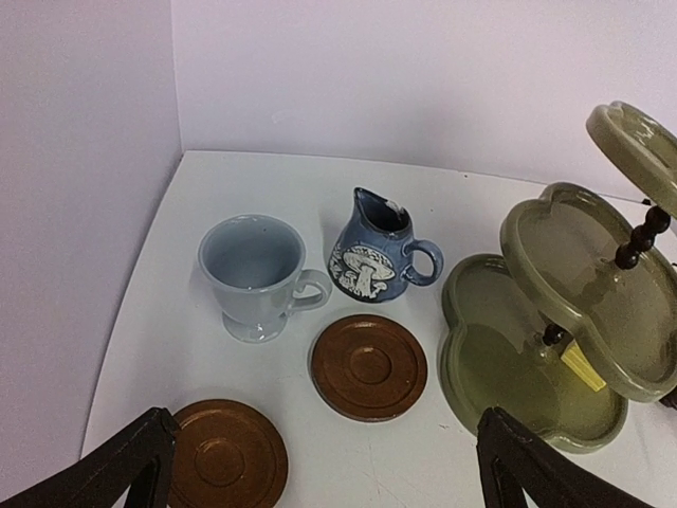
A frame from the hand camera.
In this image, is the green stand at (497,370) less than 20 centimetres from the tips of the fingers? (yes/no)
No
Tell me which way, left or right, the TCP should go for the white mug at (255,277). Answer in a sentence.
Relative to my fingers, the white mug at (255,277) is on my left.
How far left or right of the fingertips is the blue-and-white pot at (372,259)? Answer in a sentence.
The horizontal offset in the image from the tool tip to the blue-and-white pot at (372,259) is 4.4 centimetres right.
How far must the jaws travel forward to reach the level of the blue-and-white pot at (372,259)? Answer in a sentence.
The approach depth from the fingertips to the blue-and-white pot at (372,259) is about 25.4 centimetres.
